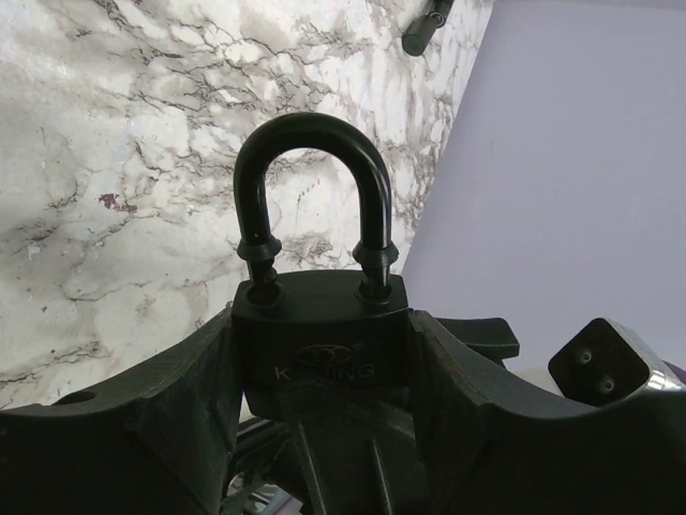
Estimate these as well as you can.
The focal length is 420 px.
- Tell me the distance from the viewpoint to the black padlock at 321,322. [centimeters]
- Around 12cm
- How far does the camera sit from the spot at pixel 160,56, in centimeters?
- Around 24cm
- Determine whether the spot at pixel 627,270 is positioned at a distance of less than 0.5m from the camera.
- No
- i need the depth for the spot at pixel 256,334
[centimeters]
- Around 12cm
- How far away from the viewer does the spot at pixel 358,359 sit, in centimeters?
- Around 12cm
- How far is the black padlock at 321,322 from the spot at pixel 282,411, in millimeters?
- Around 34mm
